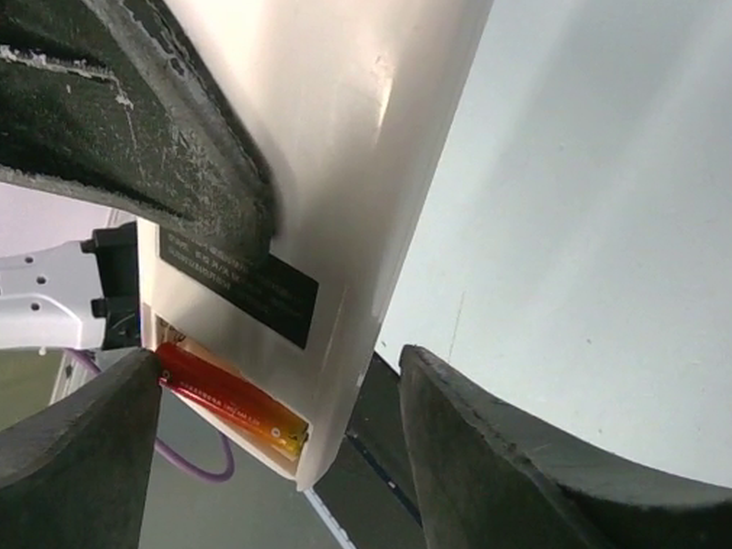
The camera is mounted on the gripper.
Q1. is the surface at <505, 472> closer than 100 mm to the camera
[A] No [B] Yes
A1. B

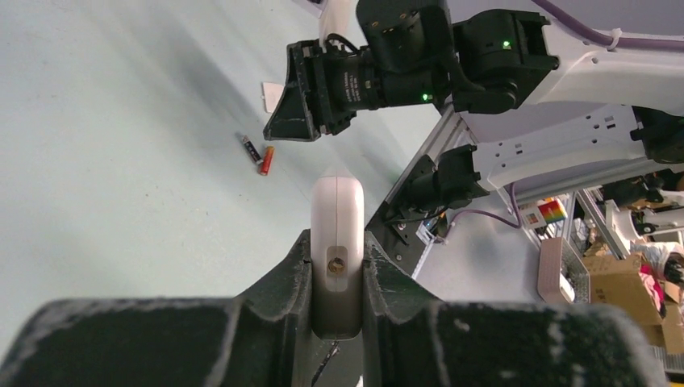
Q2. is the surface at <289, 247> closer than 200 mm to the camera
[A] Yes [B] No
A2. B

